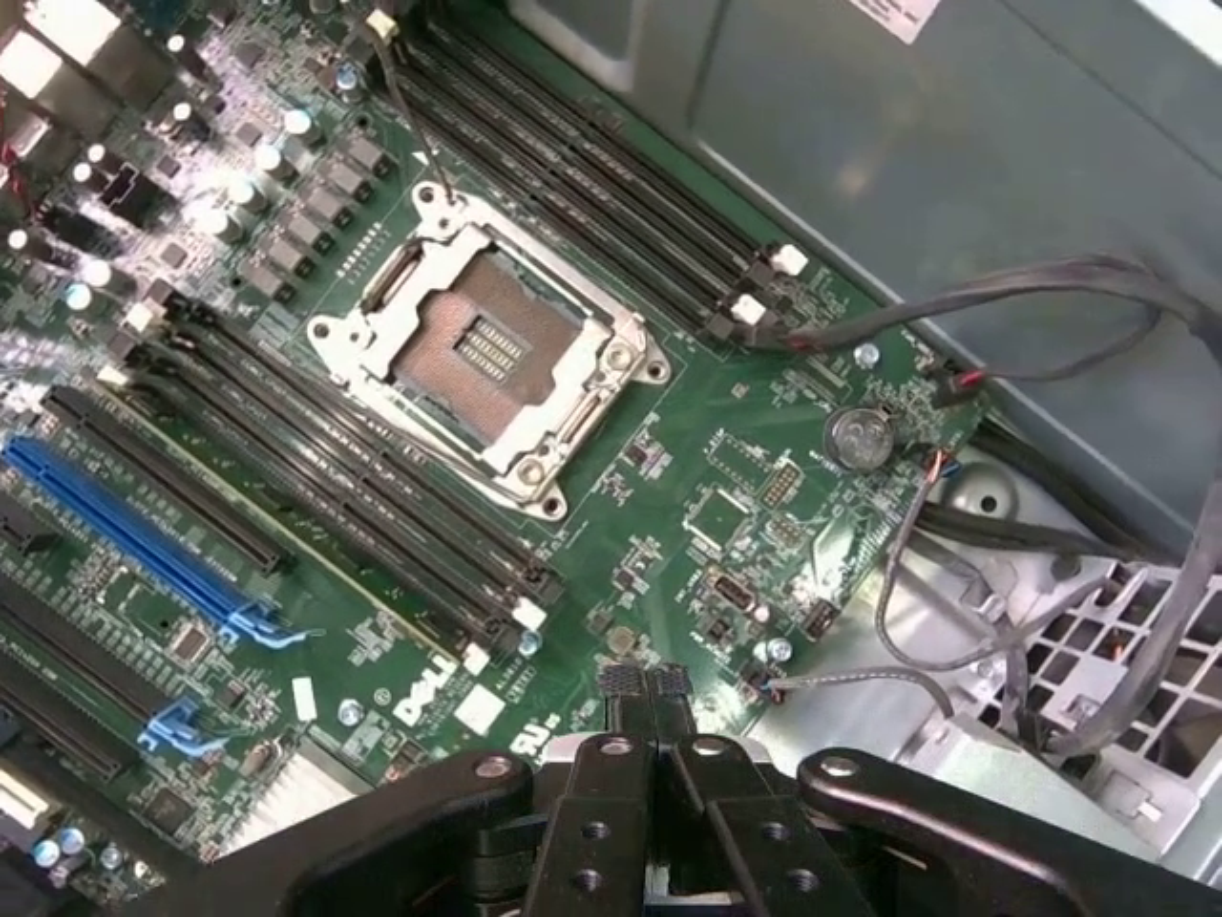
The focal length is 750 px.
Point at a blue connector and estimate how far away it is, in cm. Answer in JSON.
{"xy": [172, 726], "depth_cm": 22.7}
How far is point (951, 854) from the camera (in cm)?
8.7
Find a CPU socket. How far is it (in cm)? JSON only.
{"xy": [482, 344], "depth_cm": 24.4}
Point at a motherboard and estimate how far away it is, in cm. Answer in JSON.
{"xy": [401, 430], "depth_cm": 23.3}
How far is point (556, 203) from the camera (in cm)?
24.3
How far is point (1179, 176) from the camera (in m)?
0.133
